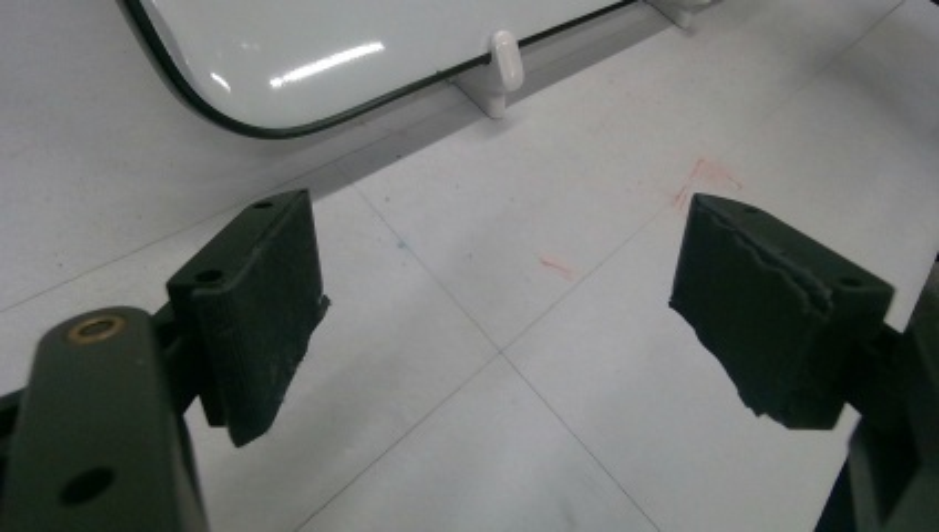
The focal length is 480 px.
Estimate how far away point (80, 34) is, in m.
0.177
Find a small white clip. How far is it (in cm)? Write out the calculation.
Pixel: (494, 80)
Edge pixels: (474, 103), (519, 49)
Apparent span = √((519 − 474)² + (103 − 49)²) = 70 px
Actual span ≈ 3.0 cm
Depth = focal length × actual span ÷ apparent span = 480 × 3.0 ÷ 70 = 20.6 cm
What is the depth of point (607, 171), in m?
0.214
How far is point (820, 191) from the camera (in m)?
0.249
